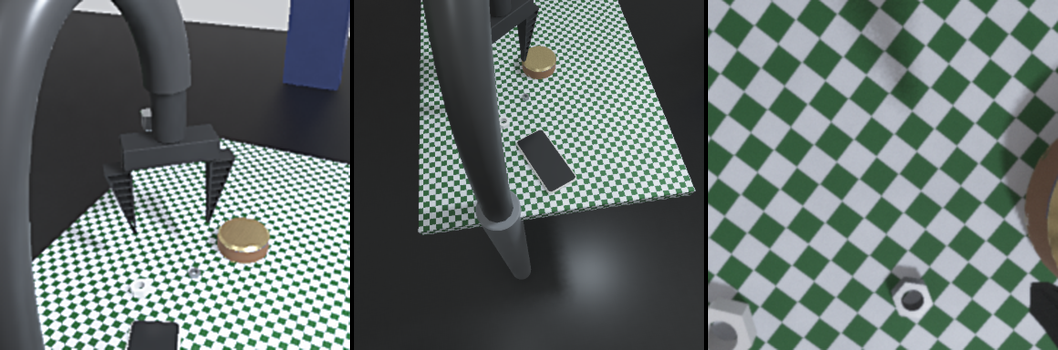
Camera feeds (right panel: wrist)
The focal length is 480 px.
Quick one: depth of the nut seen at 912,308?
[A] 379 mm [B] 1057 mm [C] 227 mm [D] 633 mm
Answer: [C] 227 mm
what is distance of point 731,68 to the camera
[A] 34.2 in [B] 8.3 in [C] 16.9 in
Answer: [B] 8.3 in
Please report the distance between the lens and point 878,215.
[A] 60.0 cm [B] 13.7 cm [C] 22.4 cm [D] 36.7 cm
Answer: [C] 22.4 cm
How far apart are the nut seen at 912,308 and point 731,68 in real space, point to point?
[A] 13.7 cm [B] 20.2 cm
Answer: [A] 13.7 cm
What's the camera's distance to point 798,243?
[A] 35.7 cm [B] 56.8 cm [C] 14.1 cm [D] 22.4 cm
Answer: [D] 22.4 cm
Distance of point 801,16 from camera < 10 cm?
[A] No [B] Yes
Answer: [A] No
